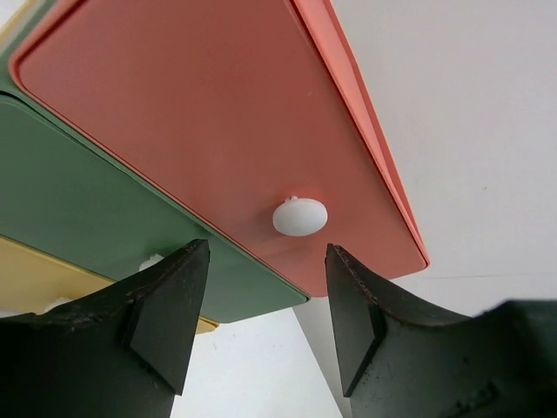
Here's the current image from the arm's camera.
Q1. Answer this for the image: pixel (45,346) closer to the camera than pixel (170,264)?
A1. yes

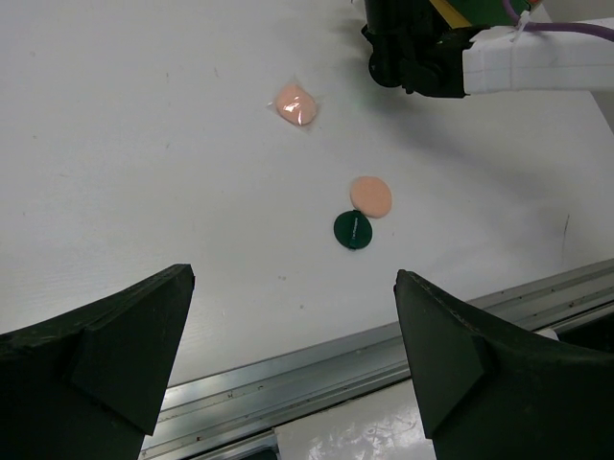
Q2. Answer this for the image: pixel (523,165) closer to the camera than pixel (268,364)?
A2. no

